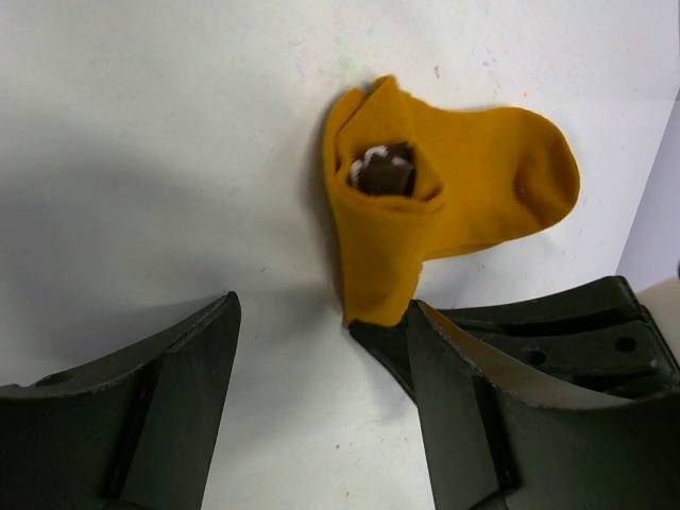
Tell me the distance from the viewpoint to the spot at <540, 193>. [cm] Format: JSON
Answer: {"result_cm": 26.3}
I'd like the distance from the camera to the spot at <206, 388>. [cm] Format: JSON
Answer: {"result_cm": 11.3}
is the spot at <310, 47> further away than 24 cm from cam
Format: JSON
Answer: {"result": false}
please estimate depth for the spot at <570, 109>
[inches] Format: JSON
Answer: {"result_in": 13.3}
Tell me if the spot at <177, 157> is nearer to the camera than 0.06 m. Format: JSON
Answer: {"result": false}
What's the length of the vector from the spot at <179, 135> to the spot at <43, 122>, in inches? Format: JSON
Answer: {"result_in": 1.3}
